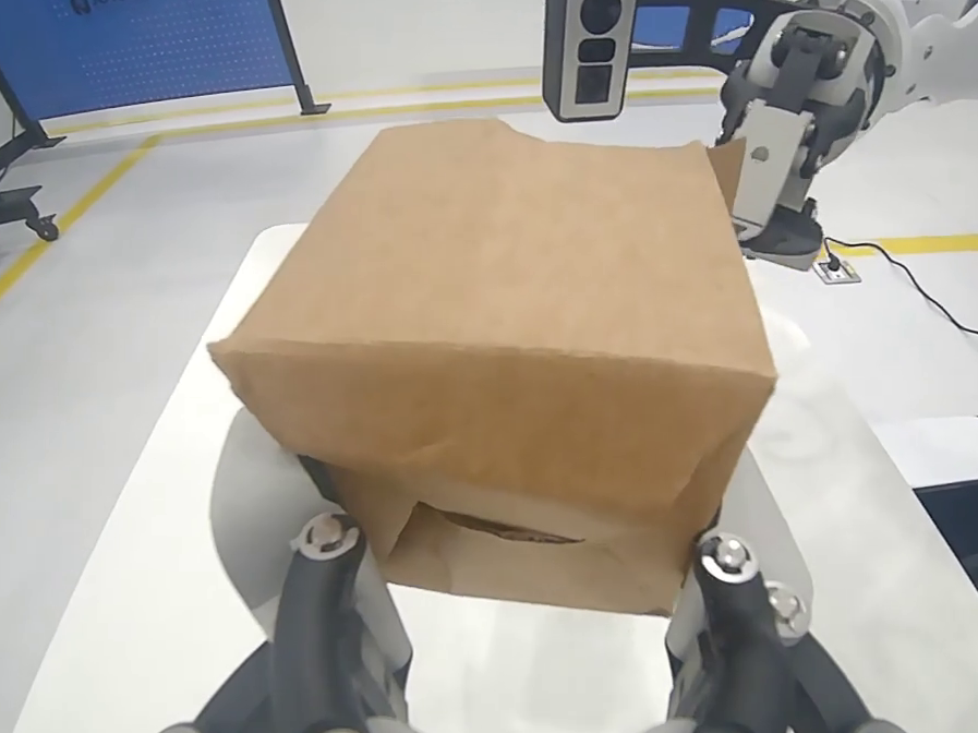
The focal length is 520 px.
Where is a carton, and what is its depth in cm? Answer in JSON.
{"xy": [503, 276], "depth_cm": 8.2}
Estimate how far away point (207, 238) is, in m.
1.91
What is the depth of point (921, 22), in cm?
25.8
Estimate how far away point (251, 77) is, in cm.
266.9
